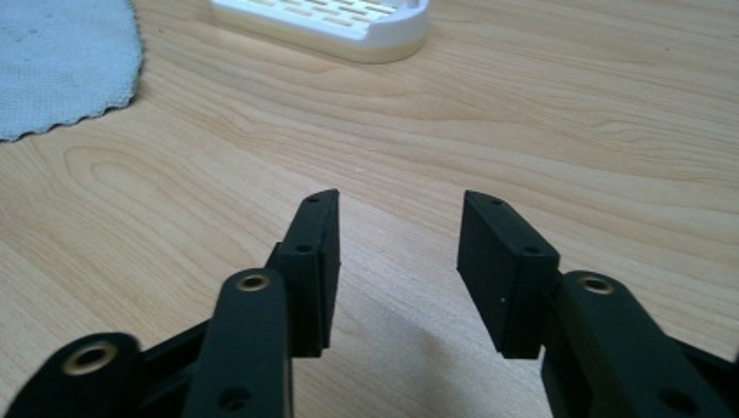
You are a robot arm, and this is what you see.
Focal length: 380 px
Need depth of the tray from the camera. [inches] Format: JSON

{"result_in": 10}

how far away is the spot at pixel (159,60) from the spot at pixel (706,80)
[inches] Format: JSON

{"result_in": 13}

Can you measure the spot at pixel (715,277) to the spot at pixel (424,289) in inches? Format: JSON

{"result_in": 4}

